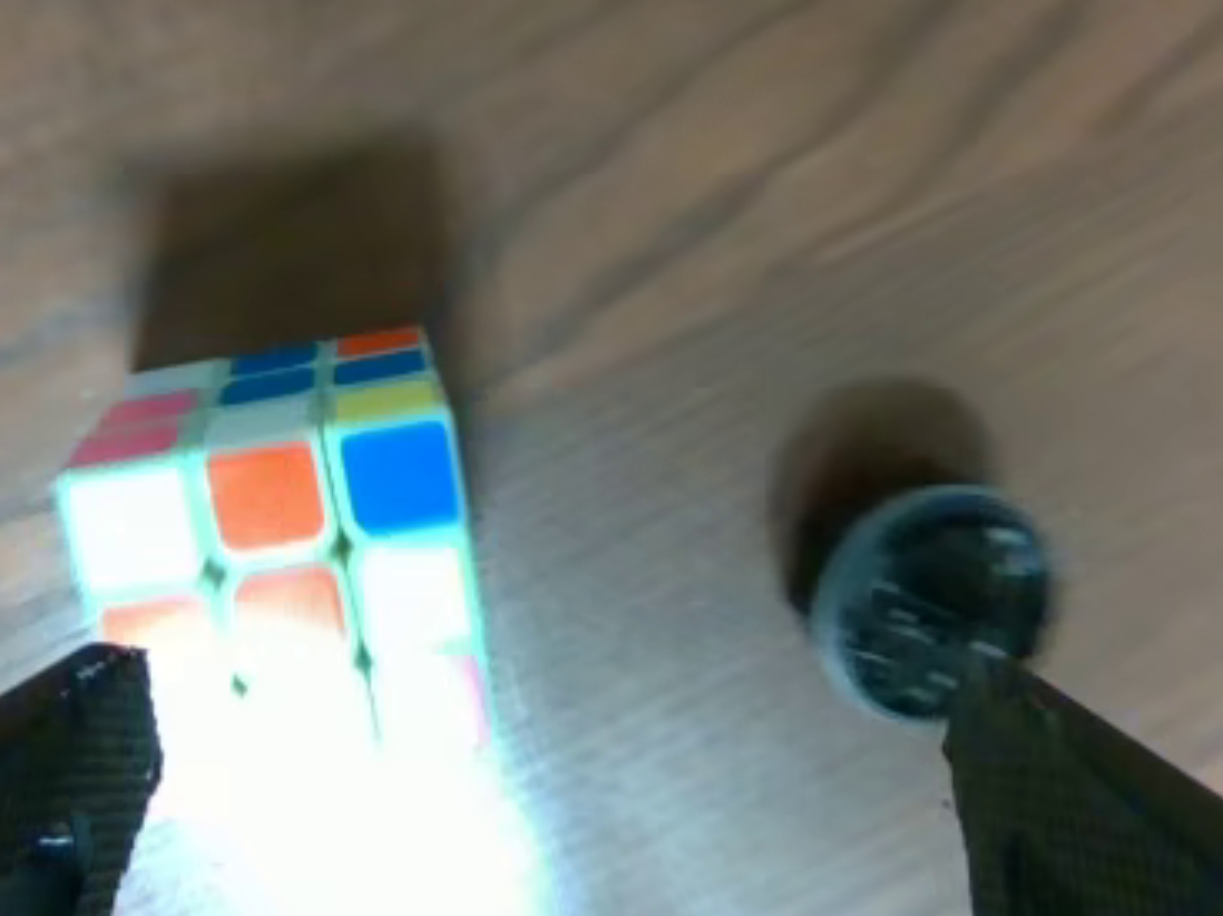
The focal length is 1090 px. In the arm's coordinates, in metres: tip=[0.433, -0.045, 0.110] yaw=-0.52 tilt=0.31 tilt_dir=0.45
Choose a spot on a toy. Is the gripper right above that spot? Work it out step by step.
Toy: at (258, 493)
Where the gripper would land: (462, 502)
Offset right in the picture ≈ -0.029 m
Offset up in the picture ≈ 0.003 m
Picture right, in the arm's axes = (cos(yaw), sin(yaw)) = (cos(-0.52), sin(-0.52)) = (0.868, -0.497)
Picture up, in the arm's axes = (-sin(yaw), cos(yaw)) = (0.497, 0.868)
Move = offset right × picture right + offset up × picture up = -0.029 × (0.868, -0.497) + 0.003 × (0.497, 0.868) = (-0.024, 0.017) m
New position = tip + move = (0.433, -0.045) + (-0.024, 0.017) = (0.409, -0.028) m
Distance to move = √((-0.024)² + 0.017²) = 0.029 m
Lined up (within 0.02 m)? 0.029 ≥ 0.02, so no
